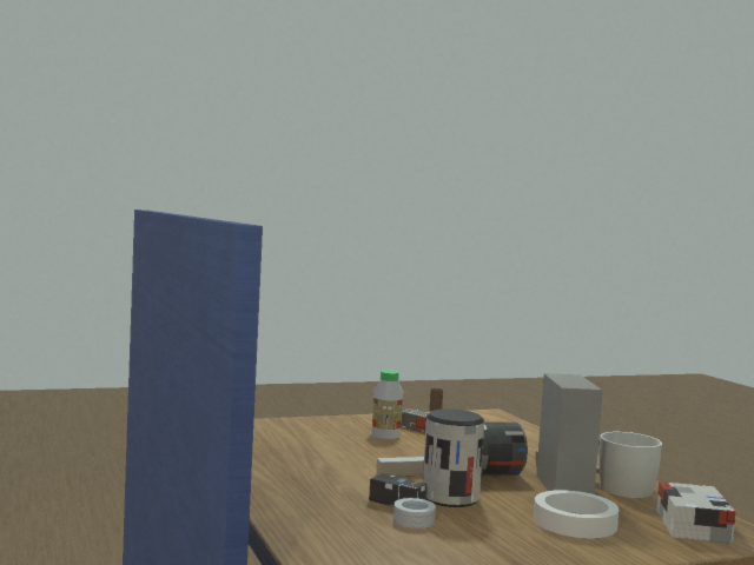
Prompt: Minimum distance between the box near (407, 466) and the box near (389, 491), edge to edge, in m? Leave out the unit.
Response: 0.073

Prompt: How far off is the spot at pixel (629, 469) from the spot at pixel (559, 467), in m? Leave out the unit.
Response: 0.102

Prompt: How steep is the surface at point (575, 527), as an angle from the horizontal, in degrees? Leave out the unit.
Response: 90

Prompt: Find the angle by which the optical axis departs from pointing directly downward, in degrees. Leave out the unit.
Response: 85

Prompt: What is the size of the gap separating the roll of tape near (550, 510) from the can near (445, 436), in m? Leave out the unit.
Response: 0.073

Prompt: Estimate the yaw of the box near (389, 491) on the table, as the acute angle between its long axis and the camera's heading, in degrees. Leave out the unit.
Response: 60

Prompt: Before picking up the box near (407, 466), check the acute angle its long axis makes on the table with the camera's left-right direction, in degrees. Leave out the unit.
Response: 17

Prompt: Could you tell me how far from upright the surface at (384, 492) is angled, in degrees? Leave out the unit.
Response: 0

